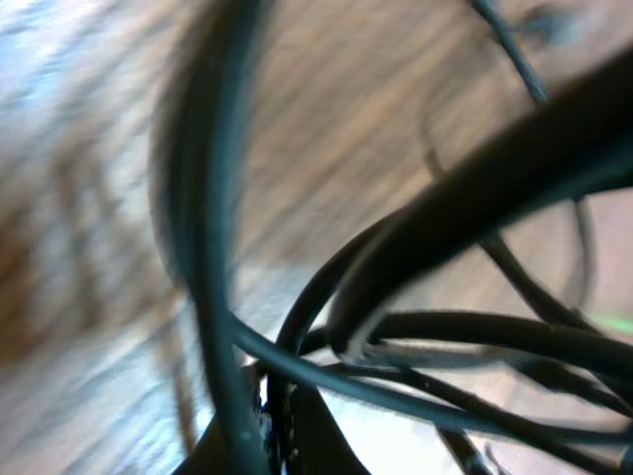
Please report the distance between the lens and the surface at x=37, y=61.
3.4 inches
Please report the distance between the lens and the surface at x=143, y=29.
3.9 inches
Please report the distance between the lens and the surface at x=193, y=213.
4.5 inches
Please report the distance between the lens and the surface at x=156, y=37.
4.0 inches
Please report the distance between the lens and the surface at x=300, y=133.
5.2 inches
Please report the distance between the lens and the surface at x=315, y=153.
5.3 inches
